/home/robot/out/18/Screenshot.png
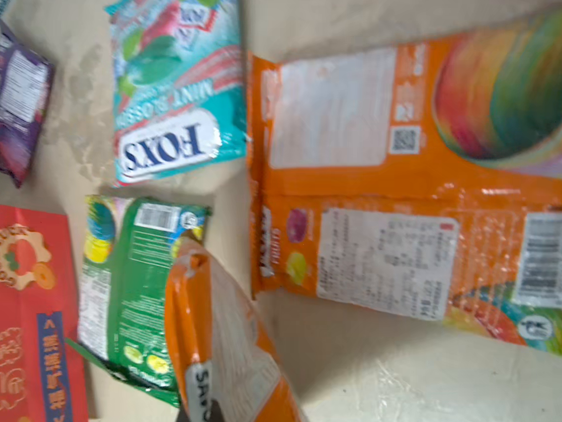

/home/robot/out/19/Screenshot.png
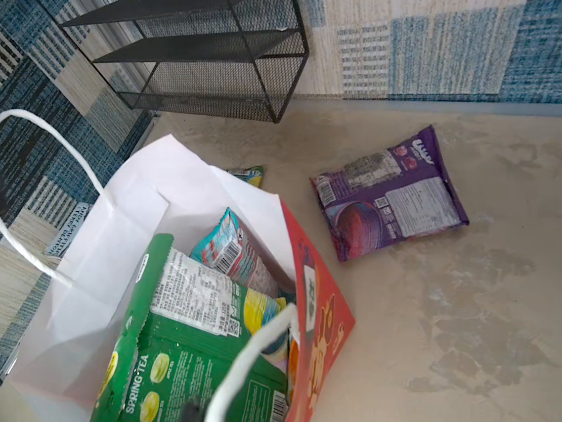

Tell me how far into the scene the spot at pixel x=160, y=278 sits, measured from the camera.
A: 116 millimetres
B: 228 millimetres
B
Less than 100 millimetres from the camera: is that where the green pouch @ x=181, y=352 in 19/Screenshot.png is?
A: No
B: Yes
A
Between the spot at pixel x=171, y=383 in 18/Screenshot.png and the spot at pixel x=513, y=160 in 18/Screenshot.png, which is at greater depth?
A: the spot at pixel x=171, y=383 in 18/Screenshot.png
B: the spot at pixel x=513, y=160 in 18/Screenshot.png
A
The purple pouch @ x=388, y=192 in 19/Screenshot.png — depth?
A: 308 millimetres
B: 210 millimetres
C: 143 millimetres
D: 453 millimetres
D
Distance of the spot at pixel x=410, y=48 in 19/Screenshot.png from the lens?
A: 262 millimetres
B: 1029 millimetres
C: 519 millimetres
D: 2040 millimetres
C
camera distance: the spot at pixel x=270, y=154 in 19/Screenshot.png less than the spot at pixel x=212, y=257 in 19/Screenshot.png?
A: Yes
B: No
B
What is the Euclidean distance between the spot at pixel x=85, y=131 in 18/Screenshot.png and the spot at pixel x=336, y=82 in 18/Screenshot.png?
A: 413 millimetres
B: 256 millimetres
B
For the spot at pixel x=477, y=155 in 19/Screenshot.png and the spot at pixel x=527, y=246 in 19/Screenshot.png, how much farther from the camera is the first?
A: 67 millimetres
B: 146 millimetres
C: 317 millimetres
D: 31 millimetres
A
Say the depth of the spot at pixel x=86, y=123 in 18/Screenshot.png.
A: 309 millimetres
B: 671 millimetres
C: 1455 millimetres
A
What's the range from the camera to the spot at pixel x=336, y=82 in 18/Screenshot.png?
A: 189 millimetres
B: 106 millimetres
A
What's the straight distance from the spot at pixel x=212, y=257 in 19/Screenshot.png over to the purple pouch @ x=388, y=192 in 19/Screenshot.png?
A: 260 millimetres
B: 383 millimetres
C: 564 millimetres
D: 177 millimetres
A
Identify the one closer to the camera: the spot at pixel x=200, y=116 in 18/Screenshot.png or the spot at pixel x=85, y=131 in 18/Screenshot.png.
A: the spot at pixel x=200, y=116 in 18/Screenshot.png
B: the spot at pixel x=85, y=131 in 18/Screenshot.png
A
